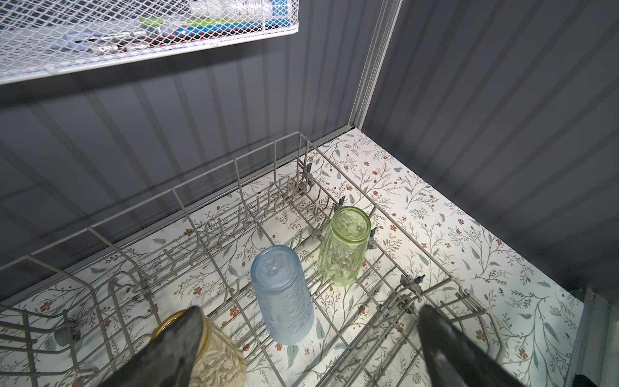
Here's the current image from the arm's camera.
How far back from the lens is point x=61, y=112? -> 0.293 metres
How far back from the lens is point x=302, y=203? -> 0.561 metres
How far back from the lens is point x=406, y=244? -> 0.525 metres
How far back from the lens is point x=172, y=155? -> 0.433 metres
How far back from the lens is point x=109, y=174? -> 0.379 metres
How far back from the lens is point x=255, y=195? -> 0.555 metres
